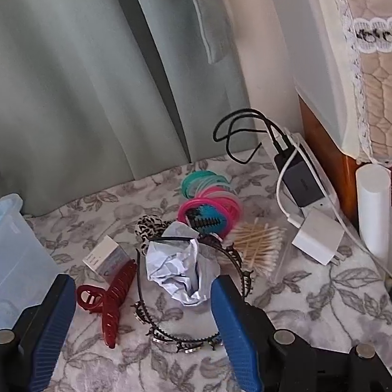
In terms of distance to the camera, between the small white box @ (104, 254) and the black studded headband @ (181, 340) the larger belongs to the small white box.
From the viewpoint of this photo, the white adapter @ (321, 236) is 29.7 cm away.
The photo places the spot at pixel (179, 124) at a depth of 47.1 cm.
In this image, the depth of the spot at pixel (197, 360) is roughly 26.0 cm.
